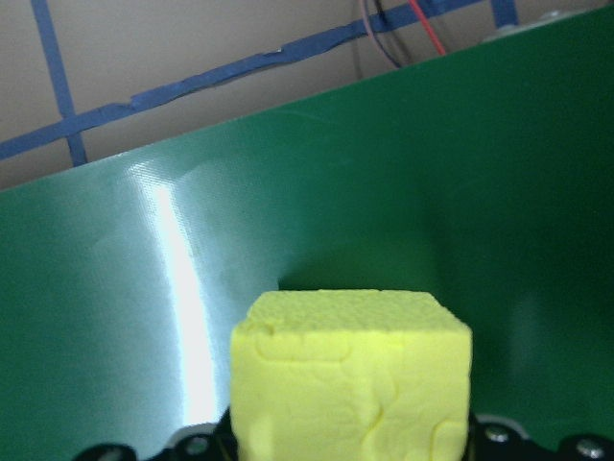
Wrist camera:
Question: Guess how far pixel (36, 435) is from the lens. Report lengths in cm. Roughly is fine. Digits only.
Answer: 20

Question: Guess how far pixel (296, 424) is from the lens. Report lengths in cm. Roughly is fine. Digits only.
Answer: 11

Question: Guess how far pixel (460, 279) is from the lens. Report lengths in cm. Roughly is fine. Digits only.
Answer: 17

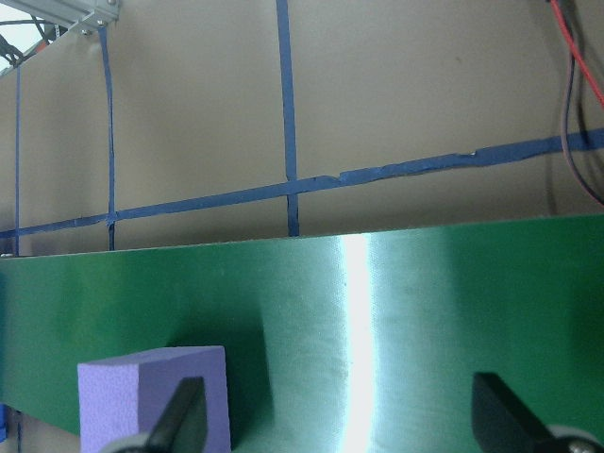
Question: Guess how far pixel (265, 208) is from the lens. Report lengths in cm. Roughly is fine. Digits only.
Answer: 34

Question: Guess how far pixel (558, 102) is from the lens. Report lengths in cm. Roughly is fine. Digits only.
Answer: 22

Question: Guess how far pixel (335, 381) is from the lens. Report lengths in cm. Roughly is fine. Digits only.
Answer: 22

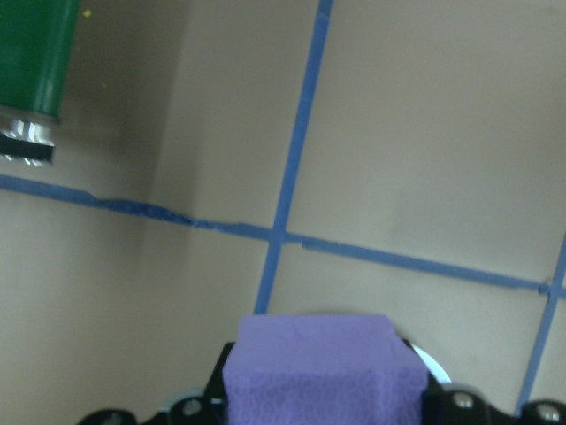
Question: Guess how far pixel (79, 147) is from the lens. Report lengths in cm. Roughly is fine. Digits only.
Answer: 28

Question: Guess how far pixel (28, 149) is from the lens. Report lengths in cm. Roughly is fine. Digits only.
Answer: 21

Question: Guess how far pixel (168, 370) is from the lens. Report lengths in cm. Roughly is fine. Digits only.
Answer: 31

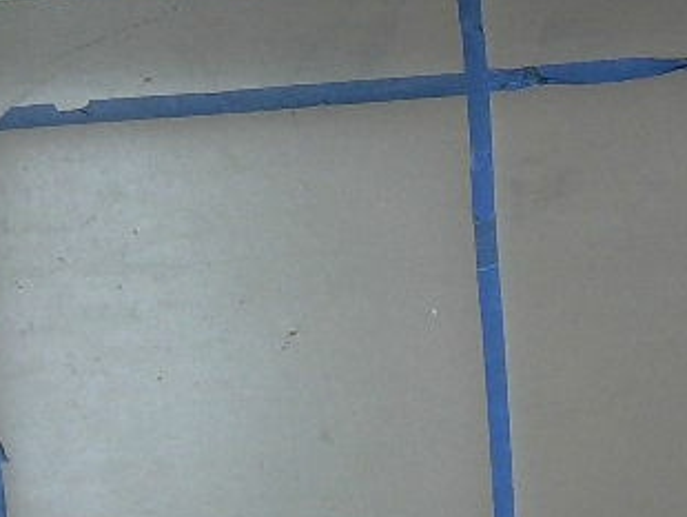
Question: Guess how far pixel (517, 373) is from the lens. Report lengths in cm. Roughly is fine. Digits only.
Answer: 48

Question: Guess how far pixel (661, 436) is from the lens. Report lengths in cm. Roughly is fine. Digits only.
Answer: 48

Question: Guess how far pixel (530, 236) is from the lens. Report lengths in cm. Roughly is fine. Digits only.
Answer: 47

